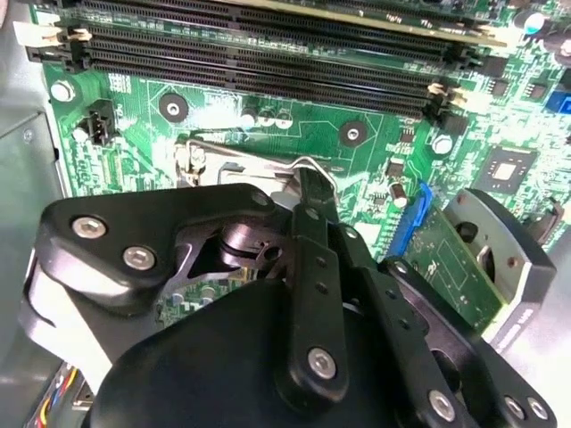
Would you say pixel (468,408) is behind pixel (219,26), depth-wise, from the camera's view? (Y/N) N.
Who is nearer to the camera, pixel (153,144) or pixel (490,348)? Pixel (490,348).
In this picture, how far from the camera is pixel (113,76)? 13.7 cm.
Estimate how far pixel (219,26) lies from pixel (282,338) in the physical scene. 10.6 cm.
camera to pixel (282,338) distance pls 6.9 cm.
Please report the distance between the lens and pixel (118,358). 6.3 cm.
